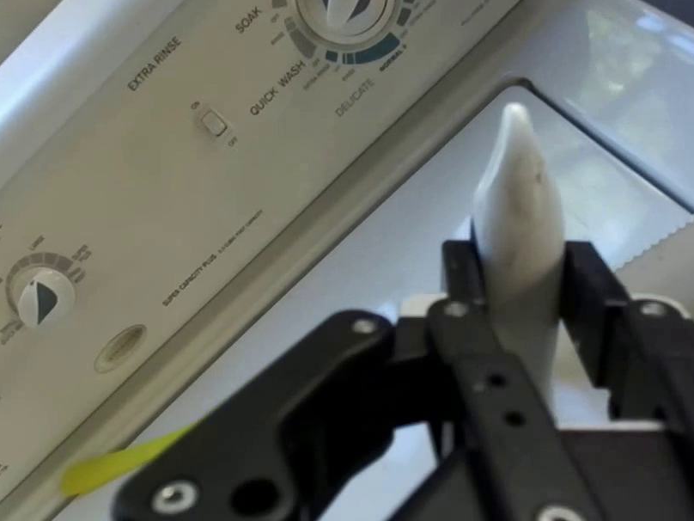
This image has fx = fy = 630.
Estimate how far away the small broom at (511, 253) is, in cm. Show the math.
Physical span: about 2.1 cm
Edges: (480, 255), (564, 252)
Span in pixels = sqrt((564 - 480)^2 + (255 - 252)^2) = 84 px
Distance from the camera = focal length * physical span / span in pixels = 630 * 2.1 / 84 = 15.8 cm
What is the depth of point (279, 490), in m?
0.084
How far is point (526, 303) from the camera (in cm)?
16.0
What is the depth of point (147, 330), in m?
0.449
